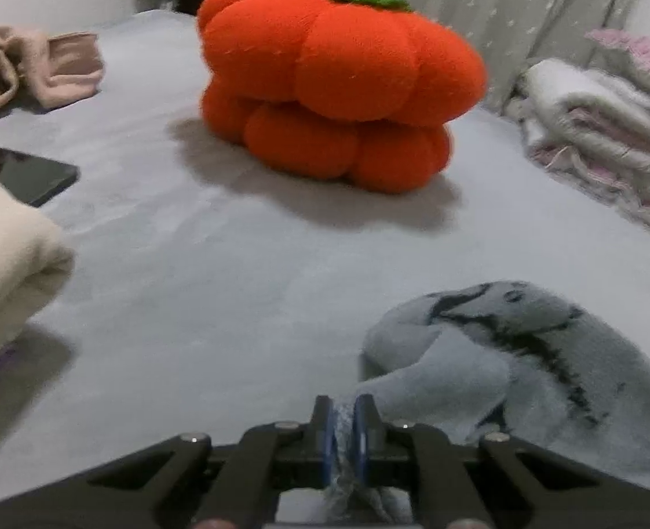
[INFO] straight-line distance the grey bed at pixel (230, 265) to pixel (97, 426) (centimetres): 17.3
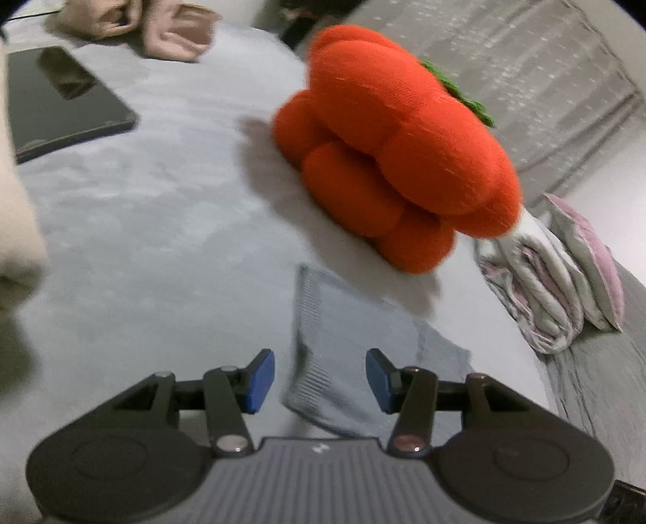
[INFO] straight-line distance the orange pumpkin-shaped cushion at pixel (399, 148) to the grey-blue knit garment at pixel (355, 343) (centimetres): 17.7
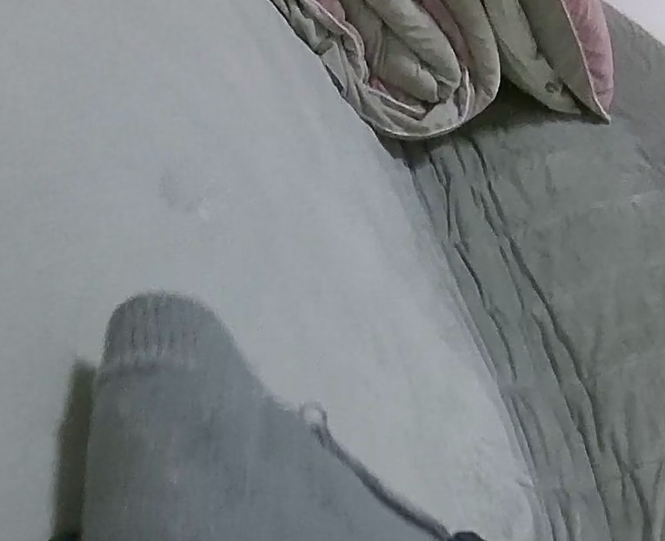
[INFO] straight-line distance pixel (341, 221) to pixel (532, 460) (centimetres): 35.3
